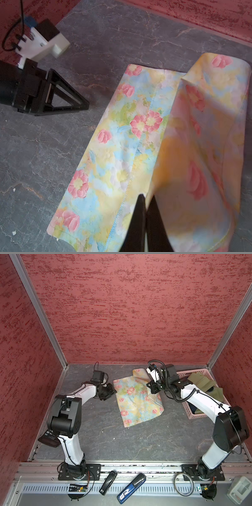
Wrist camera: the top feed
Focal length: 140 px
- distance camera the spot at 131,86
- 32.5 centimetres.
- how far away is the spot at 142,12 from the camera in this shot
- 42.2 centimetres.
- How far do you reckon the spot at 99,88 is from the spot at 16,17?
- 40.4 centimetres.
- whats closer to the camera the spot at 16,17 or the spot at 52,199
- The spot at 52,199.
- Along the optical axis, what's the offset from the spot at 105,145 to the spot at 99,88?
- 6.8 centimetres.
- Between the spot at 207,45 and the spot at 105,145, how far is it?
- 32.5 centimetres.
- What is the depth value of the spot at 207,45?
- 31.4 centimetres.
